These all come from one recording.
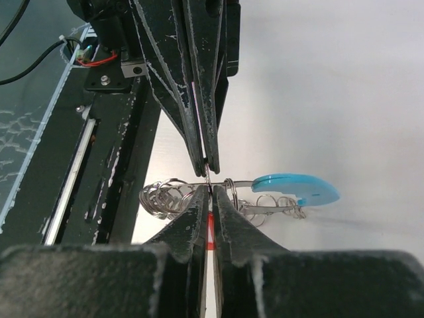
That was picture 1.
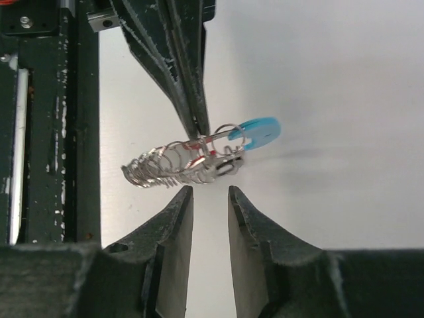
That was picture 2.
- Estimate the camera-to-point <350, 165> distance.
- Roughly 35.5 centimetres.
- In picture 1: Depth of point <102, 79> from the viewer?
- It's roughly 41.2 centimetres from the lens.
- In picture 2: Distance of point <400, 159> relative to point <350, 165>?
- ~6.7 centimetres
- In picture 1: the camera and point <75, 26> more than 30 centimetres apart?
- yes
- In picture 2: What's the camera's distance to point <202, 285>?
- Close to 31.7 centimetres.
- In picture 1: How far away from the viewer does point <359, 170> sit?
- Depth: 31.5 centimetres.
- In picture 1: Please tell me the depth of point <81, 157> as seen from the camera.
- Looks like 36.6 centimetres.
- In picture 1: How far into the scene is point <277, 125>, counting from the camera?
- Maybe 35.5 centimetres.
